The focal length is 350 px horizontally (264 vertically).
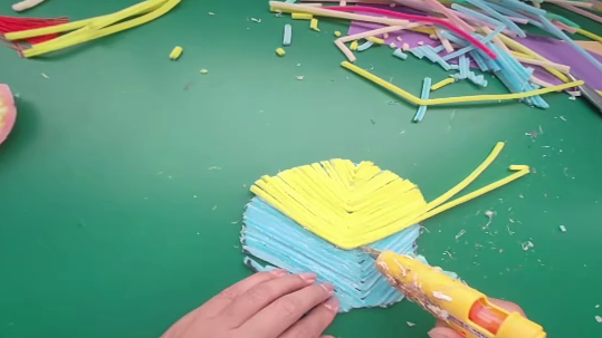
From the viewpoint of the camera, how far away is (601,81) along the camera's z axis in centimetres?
38.8

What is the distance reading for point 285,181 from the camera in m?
0.274

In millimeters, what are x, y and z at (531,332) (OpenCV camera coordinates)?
(115, 108, 169)

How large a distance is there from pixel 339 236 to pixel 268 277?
2.54 inches

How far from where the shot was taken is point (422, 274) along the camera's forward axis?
21.7 cm

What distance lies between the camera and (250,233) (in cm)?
26.4

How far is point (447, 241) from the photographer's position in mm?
289

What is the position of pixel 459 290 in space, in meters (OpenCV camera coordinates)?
(0.092, 0.093, 0.197)

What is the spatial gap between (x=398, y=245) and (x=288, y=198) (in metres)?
0.101

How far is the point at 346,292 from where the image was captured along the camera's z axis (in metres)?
0.258

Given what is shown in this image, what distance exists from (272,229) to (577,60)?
0.446 metres

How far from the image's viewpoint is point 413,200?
0.285 meters

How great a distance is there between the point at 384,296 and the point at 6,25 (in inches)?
15.77

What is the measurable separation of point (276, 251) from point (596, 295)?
0.952 ft

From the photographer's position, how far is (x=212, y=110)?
0.977 feet

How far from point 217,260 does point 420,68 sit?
0.986 ft

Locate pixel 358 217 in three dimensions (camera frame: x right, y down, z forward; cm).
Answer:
(4.7, 5.1, 27.5)

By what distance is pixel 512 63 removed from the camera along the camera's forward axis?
13.71 inches
